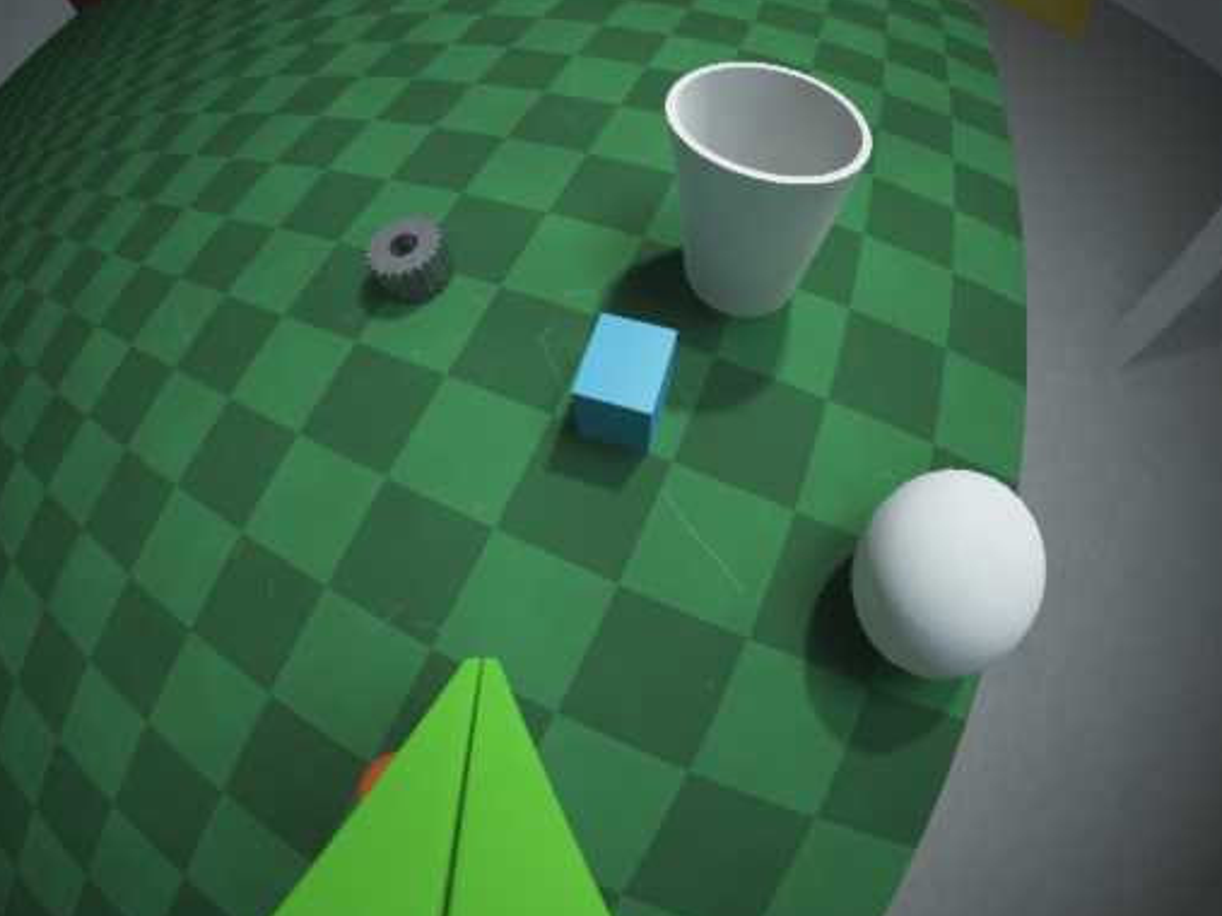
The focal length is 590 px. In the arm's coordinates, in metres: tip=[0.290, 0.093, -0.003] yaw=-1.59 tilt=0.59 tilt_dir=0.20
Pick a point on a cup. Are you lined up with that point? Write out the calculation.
Cup: at (755, 210)
Where the gripper would land: (533, 673)
Offset right in the image ≈ 0.083 m
Offset up in the image ≈ 0.132 m
Image right, in the arm's axes = (cos(yaw), sin(yaw)) = (cos(-1.59), sin(-1.59)) = (-0.019, -1.000)
Image up, in the arm's axes = (-sin(yaw), cos(yaw)) = (1.000, -0.019)
Move = offset right × image right + offset up × image up = 0.083 × (-0.019, -1.000) + 0.132 × (1.000, -0.019) = (0.130, -0.086) m
Target = tip + move = (0.290, 0.093) + (0.130, -0.086) = (0.420, 0.007) m
Length of the move = √(0.130² + (-0.086)²) = 0.156 m
Lined up (within 0.02 m)? 0.156 ≥ 0.02, so no
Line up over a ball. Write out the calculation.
Ball: at (948, 574)
Where the gripper would land: (533, 673)
Offset right in the image ≈ 0.121 m
Offset up in the image ≈ 0.013 m
Image right, in the arm's axes = (cos(yaw), sin(yaw)) = (cos(-1.59), sin(-1.59)) = (-0.019, -1.000)
Image up, in the arm's axes = (-sin(yaw), cos(yaw)) = (1.000, -0.019)
Move = offset right × image right + offset up × image up = 0.121 × (-0.019, -1.000) + 0.013 × (1.000, -0.019) = (0.011, -0.121) m
Target = tip + move = (0.290, 0.093) + (0.011, -0.121) = (0.301, -0.028) m
Length of the move = √(0.011² + (-0.121)²) = 0.121 m
Lined up before moving (within 0.02 m)? 0.121 ≥ 0.02, so no
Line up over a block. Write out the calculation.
Block: at (623, 382)
Where the gripper would land: (533, 673)
Offset right in the image ≈ 0.035 m
Offset up in the image ≈ 0.092 m
Image right, in the arm's axes = (cos(yaw), sin(yaw)) = (cos(-1.59), sin(-1.59)) = (-0.019, -1.000)
Image up, in the arm's axes = (-sin(yaw), cos(yaw)) = (1.000, -0.019)
Move = offset right × image right + offset up × image up = 0.035 × (-0.019, -1.000) + 0.092 × (1.000, -0.019) = (0.091, -0.037) m
Target = tip + move = (0.290, 0.093) + (0.091, -0.037) = (0.381, 0.056) m
Length of the move = √(0.091² + (-0.037)²) = 0.098 m
Lined up before moving (within 0.02 m)? 0.098 ≥ 0.02, so no
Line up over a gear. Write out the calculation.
Gear: at (410, 271)
Where the gripper would land: (533, 673)
Offset right in the image ≈ -0.049 m
Offset up in the image ≈ 0.161 m
Image right, in the arm's axes = (cos(yaw), sin(yaw)) = (cos(-1.59), sin(-1.59)) = (-0.019, -1.000)
Image up, in the arm's axes = (-sin(yaw), cos(yaw)) = (1.000, -0.019)
Move = offset right × image right + offset up × image up = -0.049 × (-0.019, -1.000) + 0.161 × (1.000, -0.019) = (0.162, 0.046) m
Target = tip + move = (0.290, 0.093) + (0.162, 0.046) = (0.452, 0.139) m
Length of the move = √(0.162² + 0.046²) = 0.168 m
Lined up before moving (within 0.02 m)? 0.168 ≥ 0.02, so no
